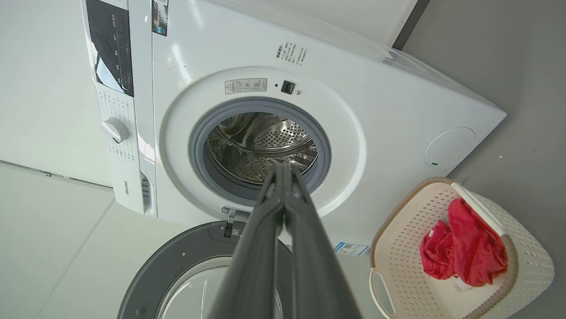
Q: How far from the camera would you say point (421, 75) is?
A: 411 millimeters.
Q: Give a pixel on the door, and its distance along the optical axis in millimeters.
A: (175, 263), 553 millimeters
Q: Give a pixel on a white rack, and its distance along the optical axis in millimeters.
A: Not visible.
